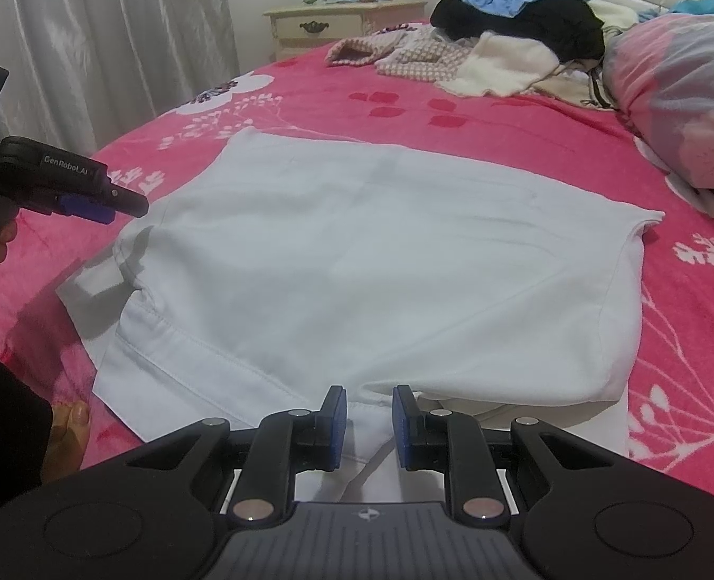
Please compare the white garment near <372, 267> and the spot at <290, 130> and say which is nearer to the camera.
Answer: The white garment near <372, 267>
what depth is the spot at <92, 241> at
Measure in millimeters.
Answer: 350 millimeters
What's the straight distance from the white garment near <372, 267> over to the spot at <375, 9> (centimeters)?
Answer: 128.7 centimeters
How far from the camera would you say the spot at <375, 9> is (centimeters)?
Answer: 112.0 centimeters
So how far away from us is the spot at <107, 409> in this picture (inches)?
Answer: 8.6 inches
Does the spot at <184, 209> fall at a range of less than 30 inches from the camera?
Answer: Yes
